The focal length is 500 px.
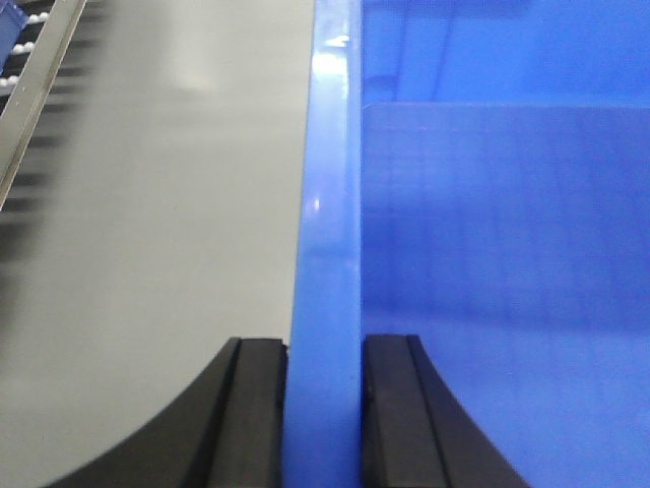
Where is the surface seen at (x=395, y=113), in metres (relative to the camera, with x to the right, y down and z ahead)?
(0.056, -0.074, 0.347)

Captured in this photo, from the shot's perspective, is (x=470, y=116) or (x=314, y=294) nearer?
(x=314, y=294)

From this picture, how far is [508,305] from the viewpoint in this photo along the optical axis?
0.275m

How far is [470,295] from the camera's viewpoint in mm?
279

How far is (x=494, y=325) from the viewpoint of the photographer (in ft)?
0.870

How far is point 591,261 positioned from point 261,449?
26.6 cm

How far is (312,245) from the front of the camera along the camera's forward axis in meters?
0.110

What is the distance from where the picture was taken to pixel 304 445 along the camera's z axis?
0.304ft

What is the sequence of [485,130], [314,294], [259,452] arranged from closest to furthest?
[259,452]
[314,294]
[485,130]

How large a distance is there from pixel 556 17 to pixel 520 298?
16.9 centimetres

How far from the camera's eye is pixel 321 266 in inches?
4.14

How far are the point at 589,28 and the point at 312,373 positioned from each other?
0.988 feet

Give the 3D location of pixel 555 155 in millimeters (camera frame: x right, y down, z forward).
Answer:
(150, -41, 317)

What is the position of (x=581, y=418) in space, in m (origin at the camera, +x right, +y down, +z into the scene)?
(0.133, 0.098, 0.254)

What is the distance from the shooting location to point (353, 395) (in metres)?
0.097

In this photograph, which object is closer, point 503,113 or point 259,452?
point 259,452

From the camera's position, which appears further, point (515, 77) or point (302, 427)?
point (515, 77)

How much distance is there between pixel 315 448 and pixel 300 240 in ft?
0.152

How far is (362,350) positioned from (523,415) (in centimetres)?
18.6

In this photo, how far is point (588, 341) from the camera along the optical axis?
26.2cm

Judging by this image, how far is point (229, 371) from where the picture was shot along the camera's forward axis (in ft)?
0.321

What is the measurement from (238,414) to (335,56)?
9.9cm

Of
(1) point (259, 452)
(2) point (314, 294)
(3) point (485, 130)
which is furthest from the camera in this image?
(3) point (485, 130)
